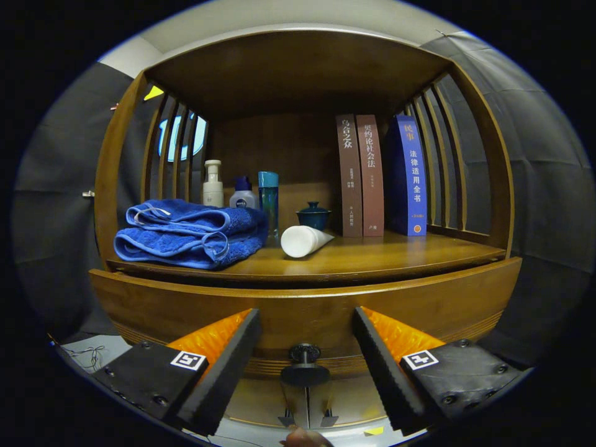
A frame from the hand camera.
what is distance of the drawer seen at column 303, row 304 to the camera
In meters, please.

Roughly 0.136 m.

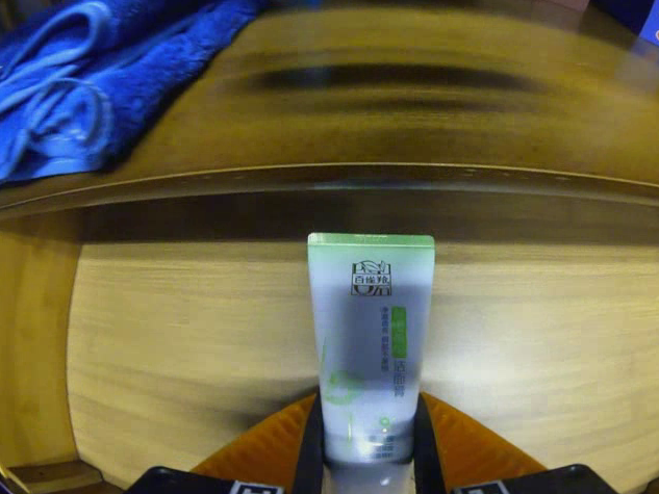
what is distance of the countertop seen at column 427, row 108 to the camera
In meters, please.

Roughly 0.083 m.

